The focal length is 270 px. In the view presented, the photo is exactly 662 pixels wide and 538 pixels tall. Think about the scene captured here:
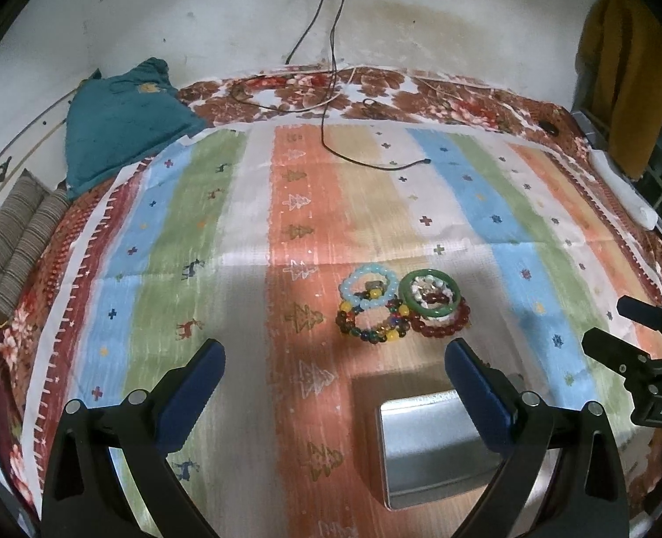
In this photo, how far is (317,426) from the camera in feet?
0.72

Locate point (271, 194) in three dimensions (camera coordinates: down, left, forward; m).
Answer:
(-0.120, 0.096, 0.417)

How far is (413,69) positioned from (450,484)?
1.11 meters

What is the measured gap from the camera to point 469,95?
71.7 centimetres

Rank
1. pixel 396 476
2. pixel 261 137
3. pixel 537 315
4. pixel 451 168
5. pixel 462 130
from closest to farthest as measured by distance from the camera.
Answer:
1. pixel 396 476
2. pixel 537 315
3. pixel 451 168
4. pixel 261 137
5. pixel 462 130

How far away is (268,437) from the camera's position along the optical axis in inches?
8.23

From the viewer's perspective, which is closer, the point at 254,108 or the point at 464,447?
the point at 464,447

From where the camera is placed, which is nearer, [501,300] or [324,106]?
[501,300]

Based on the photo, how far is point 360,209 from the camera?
40.4cm

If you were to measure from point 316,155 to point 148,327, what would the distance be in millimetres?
410

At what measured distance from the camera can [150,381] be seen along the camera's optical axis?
0.23 metres

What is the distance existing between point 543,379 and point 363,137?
0.56 m

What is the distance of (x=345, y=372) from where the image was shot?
256 mm

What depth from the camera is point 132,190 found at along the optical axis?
430mm

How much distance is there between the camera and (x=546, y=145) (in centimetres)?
66.5

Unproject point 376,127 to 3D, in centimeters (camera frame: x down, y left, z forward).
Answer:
(-33.6, -10.7, 57.7)

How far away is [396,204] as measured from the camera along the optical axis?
414 millimetres

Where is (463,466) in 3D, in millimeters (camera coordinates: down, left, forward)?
(197, -131, 193)

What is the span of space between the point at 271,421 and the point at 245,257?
20.2cm

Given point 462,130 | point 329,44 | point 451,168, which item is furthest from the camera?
point 329,44

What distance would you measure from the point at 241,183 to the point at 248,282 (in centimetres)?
20.7

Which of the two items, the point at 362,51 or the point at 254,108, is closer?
the point at 254,108

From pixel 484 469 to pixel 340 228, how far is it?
35.5 centimetres
